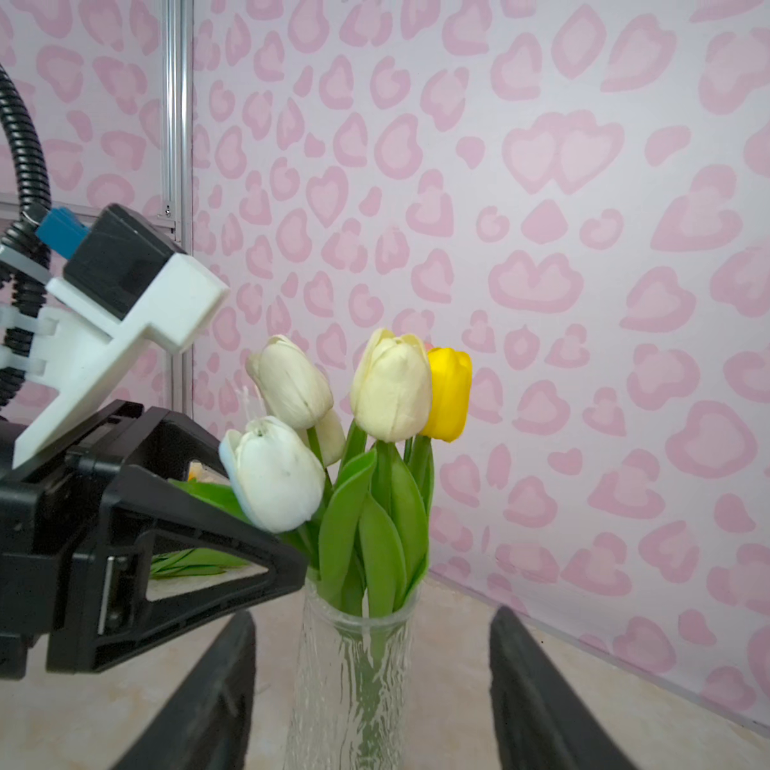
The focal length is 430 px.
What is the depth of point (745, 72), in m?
0.38
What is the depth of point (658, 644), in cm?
47.5
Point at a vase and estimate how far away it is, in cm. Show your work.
Pixel: (346, 731)
Edge pixels: (297, 674), (406, 685)
Size in the image = √((406 − 297)² + (685 − 674)²) = 110 px
Physical size ≈ 6.2 cm
Distance = focal length × physical size ÷ size in the image = 430 × 6.2 ÷ 110 = 24.2 cm
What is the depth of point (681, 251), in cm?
42.1
